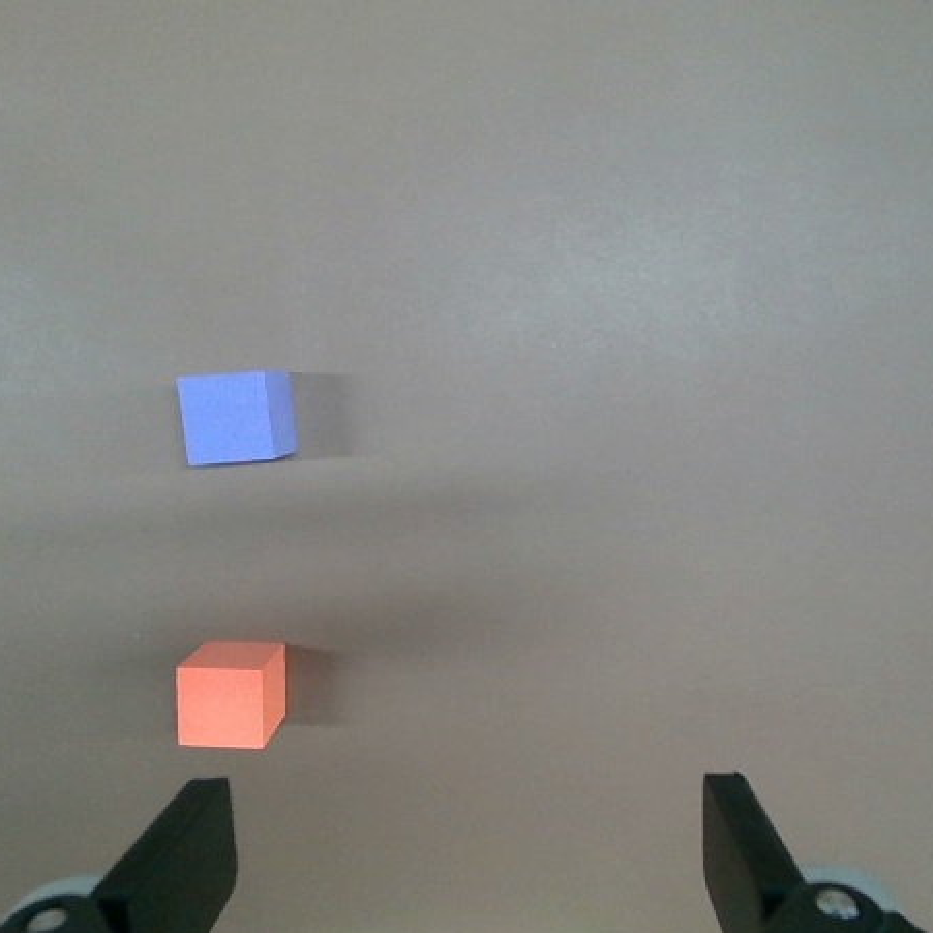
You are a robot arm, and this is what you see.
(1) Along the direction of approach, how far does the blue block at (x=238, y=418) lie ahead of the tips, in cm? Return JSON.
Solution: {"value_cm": 38.4}
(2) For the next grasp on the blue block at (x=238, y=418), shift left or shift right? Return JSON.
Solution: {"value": "left"}
